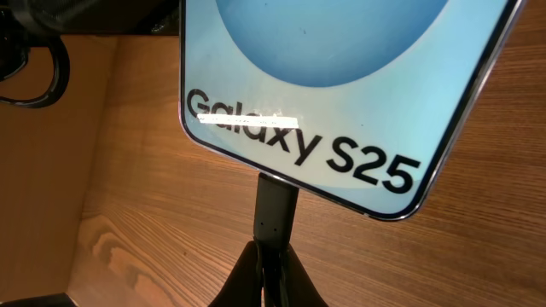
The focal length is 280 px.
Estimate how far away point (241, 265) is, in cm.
7.3
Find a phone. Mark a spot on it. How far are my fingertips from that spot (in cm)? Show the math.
Where the fingertips would meet: pixel (269, 254), depth ≈ 9.5 cm
Phone: pixel (330, 84), depth ≈ 6.1 cm
Forward = object depth − fingertip depth = 6.1 − 9.5 = -3.4 cm
Right of the fingertips ≈ 1.3 cm
Down from the fingertips ≈ -5.0 cm
Total distance = √(forward² + right² + down²) = √((-3.4)² + 1.3² + (-5.0)²) = 6.2 cm
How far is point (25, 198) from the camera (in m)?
0.675
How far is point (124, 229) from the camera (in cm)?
60.0
